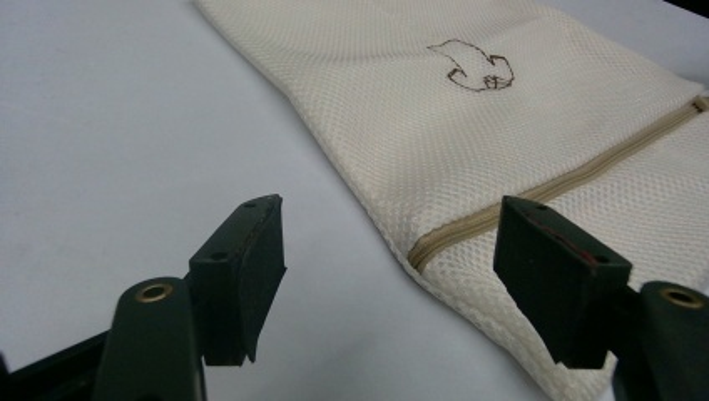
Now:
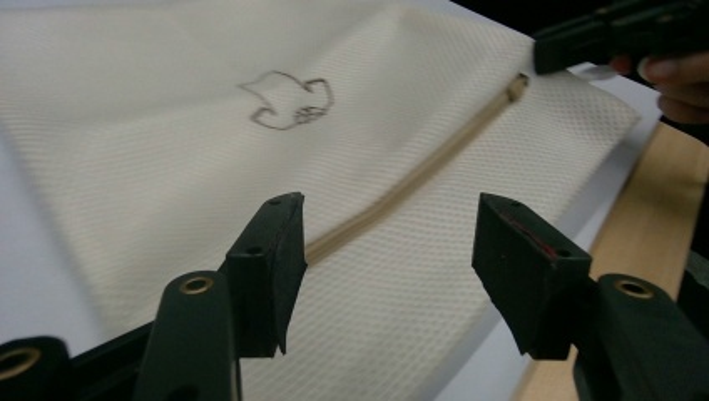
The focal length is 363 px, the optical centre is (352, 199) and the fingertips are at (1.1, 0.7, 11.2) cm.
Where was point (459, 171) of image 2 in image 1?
[652, 157]
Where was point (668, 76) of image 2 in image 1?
out of view
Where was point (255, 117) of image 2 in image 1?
[449, 76]
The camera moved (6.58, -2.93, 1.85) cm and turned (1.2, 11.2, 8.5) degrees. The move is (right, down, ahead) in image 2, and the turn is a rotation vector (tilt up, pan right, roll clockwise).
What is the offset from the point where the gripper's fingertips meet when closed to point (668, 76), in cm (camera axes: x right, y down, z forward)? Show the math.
In image 1: out of view, so can't triangulate
Depth by eye ~ 23.3 cm
Right of the camera ~ 20.4 cm
Down from the camera ~ -8.0 cm
Offset = (right, down, depth) - fingertips = (20.4, -8.0, 23.3) - (1.1, 0.7, 11.2) = (19.3, -8.7, 12.1) cm
Between the fingers? no
